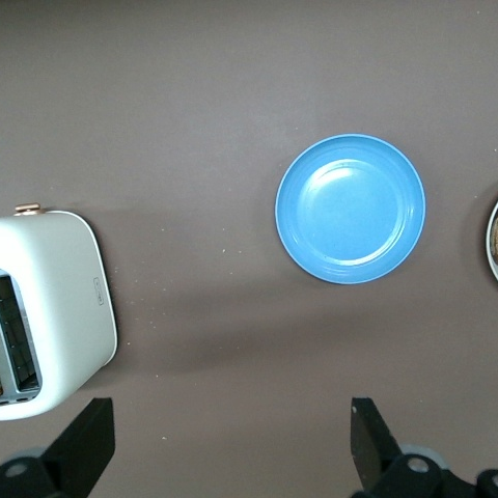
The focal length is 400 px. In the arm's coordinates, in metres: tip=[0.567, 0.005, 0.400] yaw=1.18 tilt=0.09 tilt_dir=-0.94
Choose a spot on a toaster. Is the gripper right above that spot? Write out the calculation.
Toaster: at (31, 267)
Where the gripper would land: (266, 250)
Gap right in the picture ≈ -0.238 m
Gap up in the picture ≈ 0.011 m (measured parallel to the ground, though from here the point appears below the landing spot)
Picture right, in the arm's axes = (cos(yaw), sin(yaw)) = (cos(1.18), sin(1.18)) = (0.381, 0.925)
Picture up, in the arm's axes = (-sin(yaw), cos(yaw)) = (-0.925, 0.381)
Move = gap right * picture right + gap up * picture up = -0.238 * (0.381, 0.925) + 0.011 * (-0.925, 0.381) = (-0.101, -0.216) m
Target = tip + move = (0.567, 0.005) + (-0.101, -0.216) = (0.466, -0.211) m
Length of the move = sqrt((-0.101)^2 + (-0.216)^2) = 0.238 m
Lined up (within 0.02 m)? 0.238 >= 0.02, so no
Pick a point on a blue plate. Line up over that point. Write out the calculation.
Blue plate: at (350, 206)
Where the gripper would land: (266, 250)
Gap right in the picture ≈ 0.115 m
Gap up in the picture ≈ 0.058 m
Picture right, in the arm's axes = (cos(yaw), sin(yaw)) = (cos(1.18), sin(1.18)) = (0.381, 0.925)
Picture up, in the arm's axes = (-sin(yaw), cos(yaw)) = (-0.925, 0.381)
Move = gap right * picture right + gap up * picture up = 0.115 * (0.381, 0.925) + 0.058 * (-0.925, 0.381) = (-0.010, 0.128) m
Target = tip + move = (0.567, 0.005) + (-0.010, 0.128) = (0.557, 0.133) m
Length of the move = sqrt((-0.010)^2 + 0.128^2) = 0.128 m
Lined up to begin with (within 0.02 m)? 0.128 >= 0.02, so no
